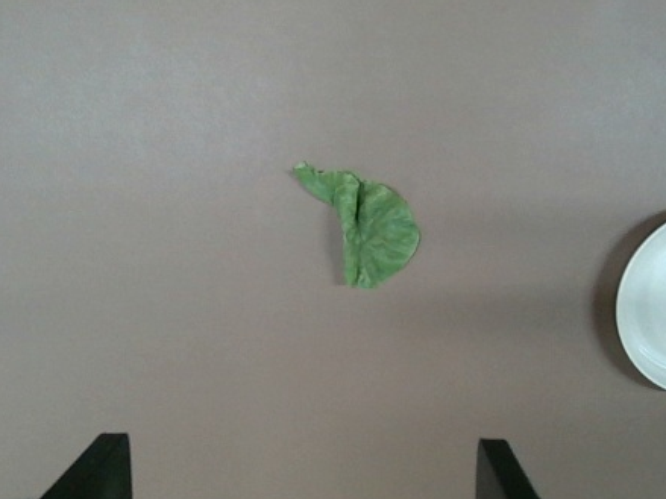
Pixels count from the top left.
Report the point-to-point distance between the surface at [440, 304] and the surface at [475, 331]. Answer in a sentence.
In the real scene, the surface at [440, 304] and the surface at [475, 331] are separated by 48 mm, point to point.

Work out how far the surface at [50, 366] is from the surface at [577, 241]. Answer in a sentence.
The Euclidean distance from the surface at [50, 366] to the surface at [577, 241] measures 569 mm.

I want to know how far the surface at [437, 387] is from the camera. Answer in a sentence.
In camera coordinates, the surface at [437, 387] has a depth of 627 mm.

So how far is the surface at [437, 387] from the surface at [549, 307]? Answer in a sentence.
The surface at [437, 387] and the surface at [549, 307] are 145 mm apart.

Find the depth of the surface at [549, 307]. Answer in a sentence.
Relative to the camera, the surface at [549, 307] sits at a depth of 610 mm.

What is the depth value of the surface at [440, 304]? Answer in a sentence.
From the viewpoint of this photo, the surface at [440, 304] is 612 mm away.

